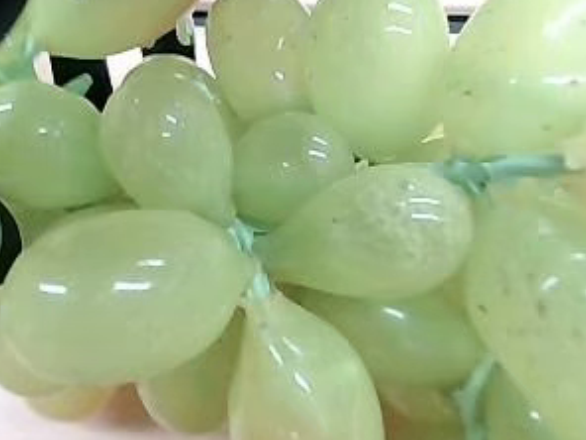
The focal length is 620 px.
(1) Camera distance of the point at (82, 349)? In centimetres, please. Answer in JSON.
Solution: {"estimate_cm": 9}
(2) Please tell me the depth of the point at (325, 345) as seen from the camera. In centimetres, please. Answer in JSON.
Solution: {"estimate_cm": 10}
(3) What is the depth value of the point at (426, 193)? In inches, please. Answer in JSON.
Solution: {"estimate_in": 4}
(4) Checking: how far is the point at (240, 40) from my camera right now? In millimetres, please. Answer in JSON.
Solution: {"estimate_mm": 113}
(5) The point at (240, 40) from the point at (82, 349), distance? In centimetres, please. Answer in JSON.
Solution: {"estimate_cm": 6}
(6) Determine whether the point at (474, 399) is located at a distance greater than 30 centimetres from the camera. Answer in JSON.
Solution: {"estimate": false}
